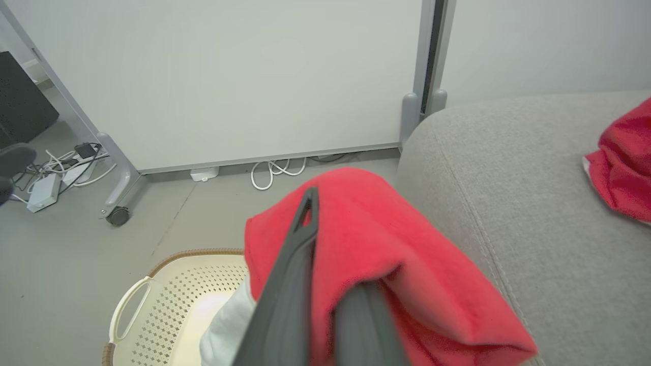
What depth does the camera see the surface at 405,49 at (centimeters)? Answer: 60.4 cm.
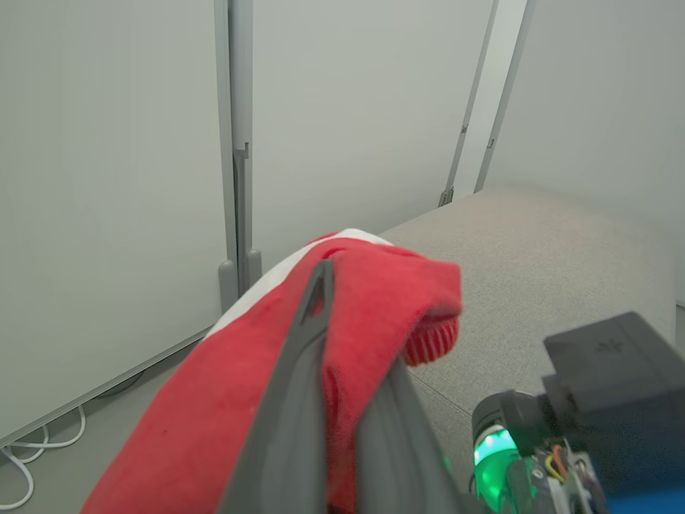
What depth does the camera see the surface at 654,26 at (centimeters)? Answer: 91.9 cm.
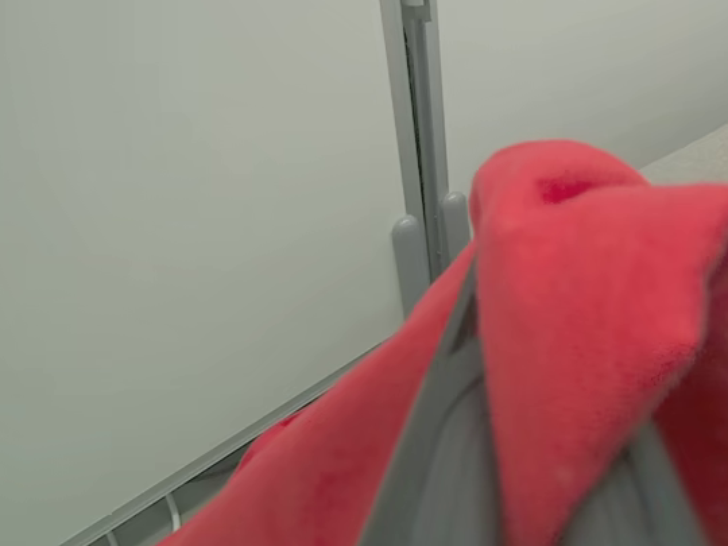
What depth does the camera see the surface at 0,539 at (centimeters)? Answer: 70.6 cm.
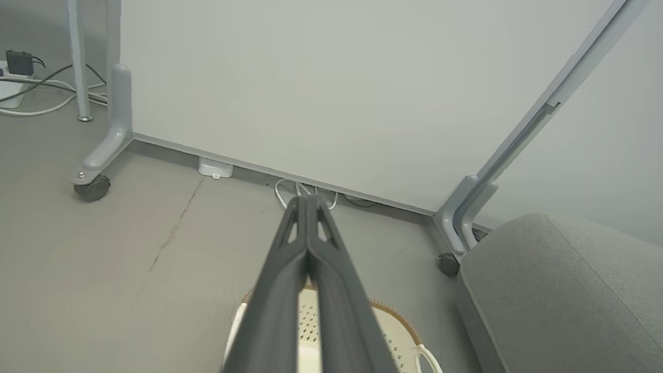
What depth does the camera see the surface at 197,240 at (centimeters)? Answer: 62.9 cm.
